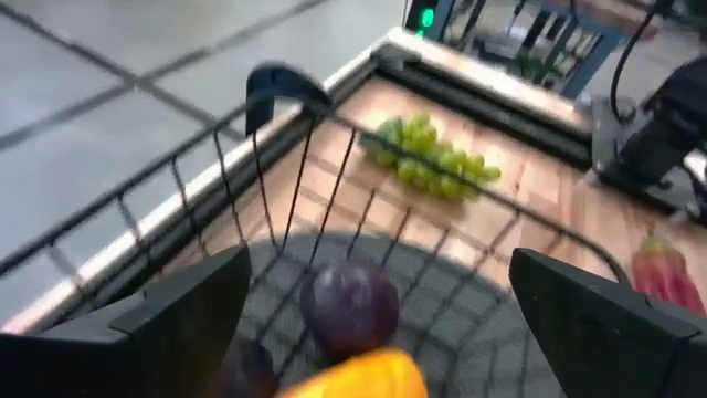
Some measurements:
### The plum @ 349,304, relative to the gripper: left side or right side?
left

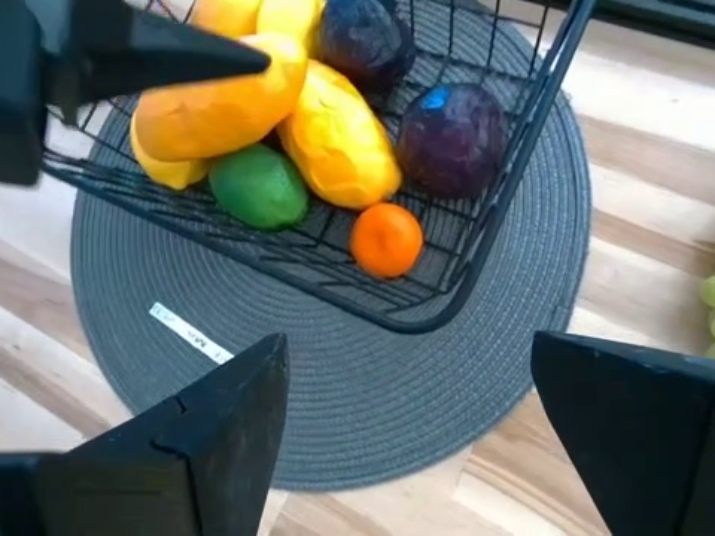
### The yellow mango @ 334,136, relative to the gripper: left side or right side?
left

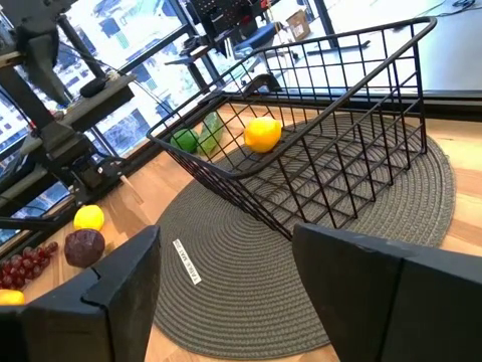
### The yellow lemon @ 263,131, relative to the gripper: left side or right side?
right

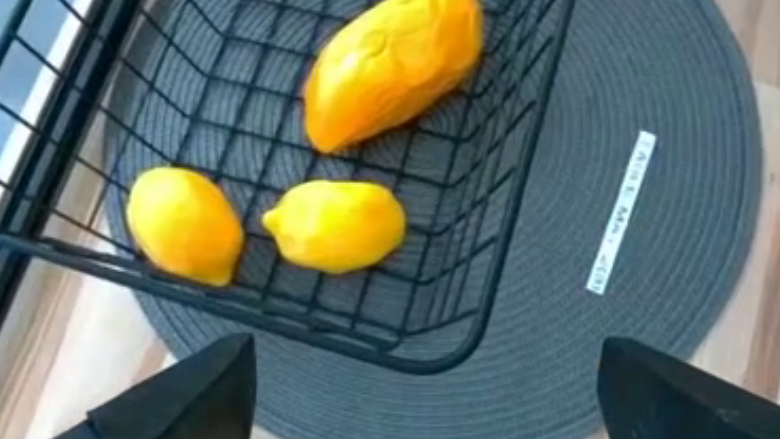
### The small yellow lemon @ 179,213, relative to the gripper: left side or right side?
left

